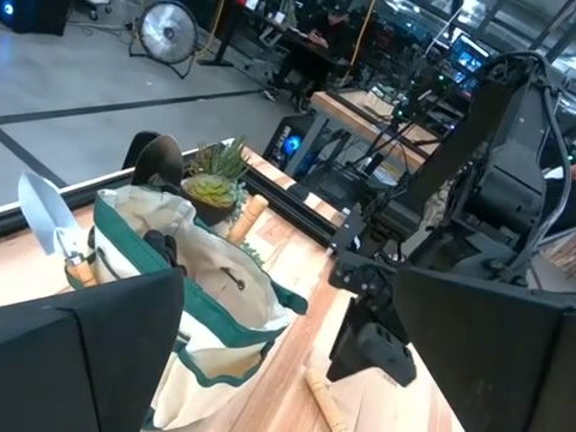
Question: To bring the wooden handle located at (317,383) to the silver trowel blade, is the motion to the right or to the left in the image?
Answer: left

Question: To bring the silver trowel blade to the bag located at (226,276), is the motion to the right or to the left in the image?
Answer: right

Question: Which way does the silver trowel blade need to move relative to the camera to reach the wooden handle, farther or closer?
Answer: farther

Question: vertically in the picture, does the bag located at (226,276) go down or up to reach the wooden handle?
Answer: down

